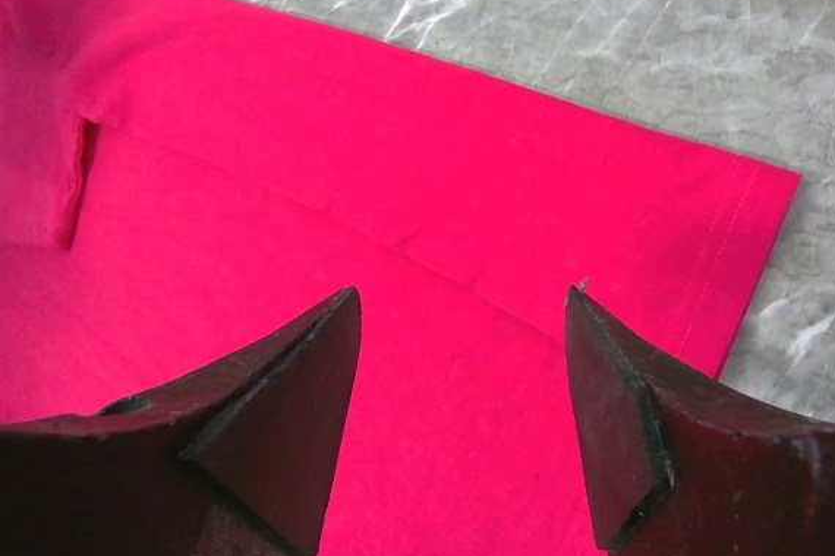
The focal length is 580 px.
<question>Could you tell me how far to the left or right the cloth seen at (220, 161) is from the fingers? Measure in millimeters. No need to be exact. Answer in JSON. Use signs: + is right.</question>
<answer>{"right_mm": -149}</answer>
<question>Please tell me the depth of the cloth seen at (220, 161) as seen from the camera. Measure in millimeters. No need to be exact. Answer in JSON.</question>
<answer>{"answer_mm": 337}</answer>
